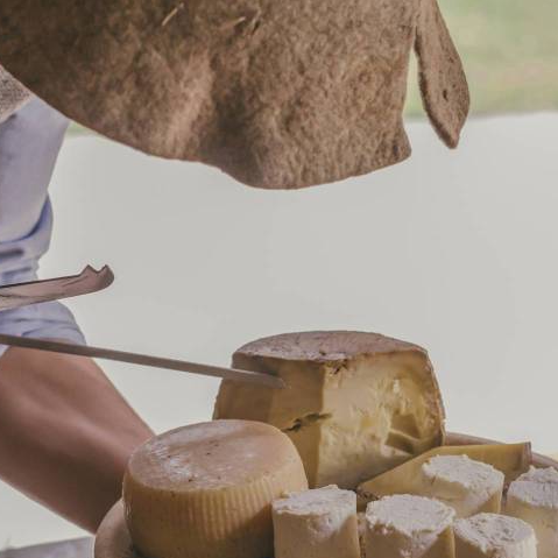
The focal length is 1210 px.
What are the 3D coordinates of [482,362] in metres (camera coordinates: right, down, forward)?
(0.54, 0.22, 3.24)

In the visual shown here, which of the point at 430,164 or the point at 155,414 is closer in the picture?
the point at 155,414

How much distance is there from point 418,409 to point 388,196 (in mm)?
3361

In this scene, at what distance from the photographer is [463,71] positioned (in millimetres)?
732

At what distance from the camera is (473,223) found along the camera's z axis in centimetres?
418

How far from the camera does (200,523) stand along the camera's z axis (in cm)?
91

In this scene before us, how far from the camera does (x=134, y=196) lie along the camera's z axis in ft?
14.3

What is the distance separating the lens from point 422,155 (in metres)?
4.84

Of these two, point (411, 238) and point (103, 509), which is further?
point (411, 238)

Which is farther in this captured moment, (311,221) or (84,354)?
(311,221)

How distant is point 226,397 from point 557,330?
2468 mm

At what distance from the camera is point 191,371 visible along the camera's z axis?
0.99 m

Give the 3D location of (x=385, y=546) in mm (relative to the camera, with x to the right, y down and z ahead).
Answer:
(76, 192, 863)

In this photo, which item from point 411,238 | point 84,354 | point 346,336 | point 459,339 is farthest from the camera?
point 411,238

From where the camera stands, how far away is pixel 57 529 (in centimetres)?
262

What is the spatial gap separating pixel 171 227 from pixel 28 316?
292 cm

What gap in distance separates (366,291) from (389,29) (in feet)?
9.94

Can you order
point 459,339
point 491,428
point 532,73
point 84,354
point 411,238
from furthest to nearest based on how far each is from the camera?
point 532,73 → point 411,238 → point 459,339 → point 491,428 → point 84,354

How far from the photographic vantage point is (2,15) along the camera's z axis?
1.77 ft

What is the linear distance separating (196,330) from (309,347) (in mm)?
2295

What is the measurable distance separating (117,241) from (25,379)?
9.03 feet

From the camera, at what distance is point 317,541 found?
0.88m

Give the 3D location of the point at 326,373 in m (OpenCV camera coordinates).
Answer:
(0.04, 0.08, 1.05)
